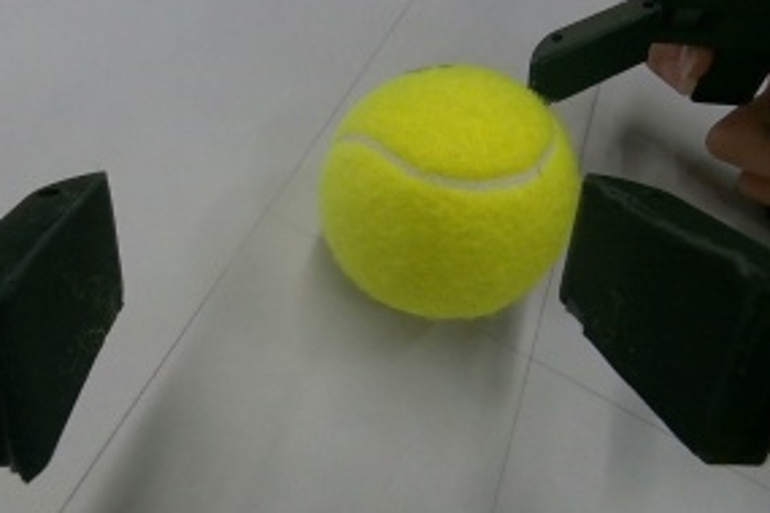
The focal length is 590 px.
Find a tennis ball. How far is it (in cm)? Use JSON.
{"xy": [449, 171], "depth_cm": 12.8}
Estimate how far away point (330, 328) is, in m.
0.167
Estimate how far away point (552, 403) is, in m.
0.172
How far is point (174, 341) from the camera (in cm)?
15.3
